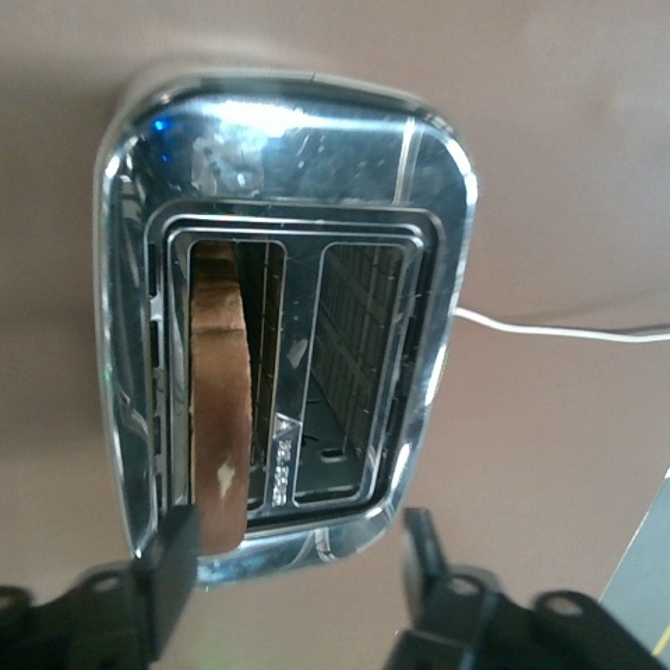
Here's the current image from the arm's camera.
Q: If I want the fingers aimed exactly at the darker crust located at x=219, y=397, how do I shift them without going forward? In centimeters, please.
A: 3.0 cm to the left / 3.7 cm up
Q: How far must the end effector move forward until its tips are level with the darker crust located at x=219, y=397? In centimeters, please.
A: 2.4 cm
